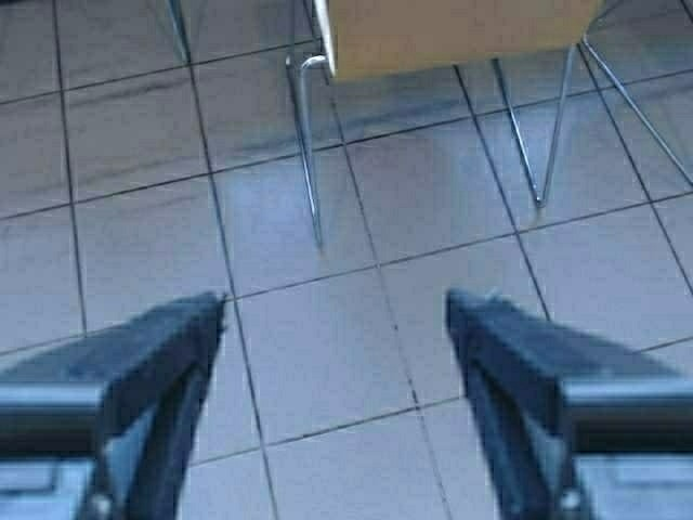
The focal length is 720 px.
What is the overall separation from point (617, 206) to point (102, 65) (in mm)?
1120

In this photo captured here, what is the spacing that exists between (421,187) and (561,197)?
27.4 centimetres

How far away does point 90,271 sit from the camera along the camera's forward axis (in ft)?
4.656

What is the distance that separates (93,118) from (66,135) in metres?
0.067

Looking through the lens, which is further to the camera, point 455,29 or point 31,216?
point 31,216

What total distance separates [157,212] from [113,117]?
250mm

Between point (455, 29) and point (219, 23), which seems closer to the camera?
point (455, 29)

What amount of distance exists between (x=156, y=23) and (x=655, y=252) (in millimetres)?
1163

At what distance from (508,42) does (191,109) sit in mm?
785

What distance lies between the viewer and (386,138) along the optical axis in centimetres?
150.5

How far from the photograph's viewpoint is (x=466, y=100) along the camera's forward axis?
4.990 ft

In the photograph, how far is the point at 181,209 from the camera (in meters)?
1.462

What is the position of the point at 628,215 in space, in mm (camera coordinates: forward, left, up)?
(1390, -544, 124)

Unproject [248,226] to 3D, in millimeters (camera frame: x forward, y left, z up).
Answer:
(1448, 196, 105)

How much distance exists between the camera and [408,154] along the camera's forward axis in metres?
1.490

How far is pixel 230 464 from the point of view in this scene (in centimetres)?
129.3

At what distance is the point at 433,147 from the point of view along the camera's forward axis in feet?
4.897

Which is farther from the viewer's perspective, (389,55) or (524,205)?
(524,205)

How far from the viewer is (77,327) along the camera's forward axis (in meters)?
1.383

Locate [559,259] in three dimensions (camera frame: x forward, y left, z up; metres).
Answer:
(1.387, -0.410, 0.038)

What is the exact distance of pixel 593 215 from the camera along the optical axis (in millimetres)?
1396
